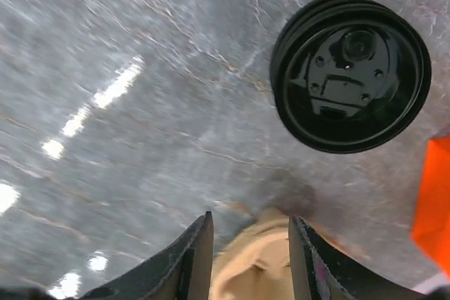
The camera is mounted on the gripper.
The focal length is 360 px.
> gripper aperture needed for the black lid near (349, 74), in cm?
9.8 centimetres
